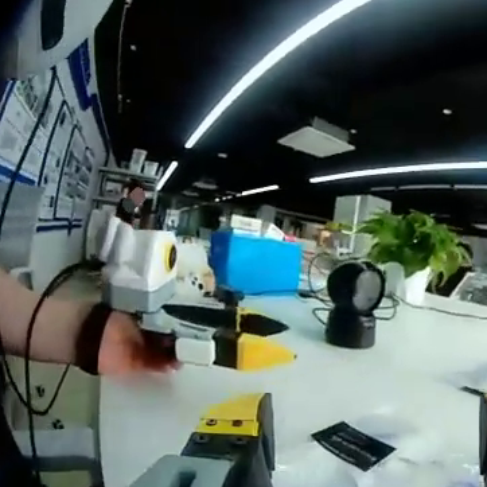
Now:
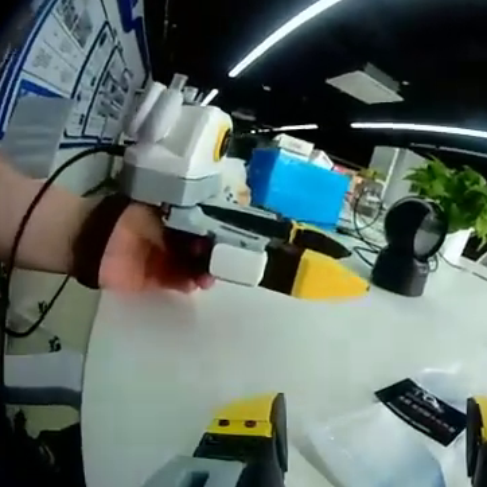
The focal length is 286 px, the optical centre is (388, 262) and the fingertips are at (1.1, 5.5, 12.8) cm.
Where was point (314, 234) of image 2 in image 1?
[254, 317]
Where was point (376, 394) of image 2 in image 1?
[312, 436]
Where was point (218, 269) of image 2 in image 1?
[182, 356]
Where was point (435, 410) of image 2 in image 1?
[362, 445]
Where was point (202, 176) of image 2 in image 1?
[160, 286]
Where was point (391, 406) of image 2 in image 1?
[324, 444]
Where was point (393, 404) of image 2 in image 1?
[326, 442]
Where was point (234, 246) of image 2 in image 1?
[190, 339]
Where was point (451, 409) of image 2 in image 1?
[378, 442]
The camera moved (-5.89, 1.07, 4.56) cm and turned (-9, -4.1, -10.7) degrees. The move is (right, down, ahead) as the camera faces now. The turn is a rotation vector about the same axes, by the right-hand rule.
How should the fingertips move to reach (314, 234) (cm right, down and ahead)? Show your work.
In image 1: (254, 317)
Lens distortion: too large to triangulate
Depth ≈ 23.4 cm
Right of the camera = (x - centre x) * depth / focal length = (314 - 388) * 23.4 / 286 = -6.1 cm
Down from the camera = (y - centre y) * depth / focal length = (234 - 262) * 23.4 / 286 = -2.3 cm
From the fingertips = (right, down, depth) - fingertips = (-6.1, -2.3, 23.4) - (1.1, 5.5, 12.8) = (-7.2, -7.8, 10.6) cm
Between the fingers? no
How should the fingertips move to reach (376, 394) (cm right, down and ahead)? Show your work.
In image 1: (312, 436)
Lens distortion: too large to triangulate
Depth ≈ 16.2 cm
Right of the camera ≈ -0.8 cm
Down from the camera ≈ 8.1 cm
From the fingertips = (right, down, depth) - fingertips = (-0.8, 8.1, 16.2) - (1.1, 5.5, 12.8) = (-1.9, 2.6, 3.4) cm
Between the fingers? no
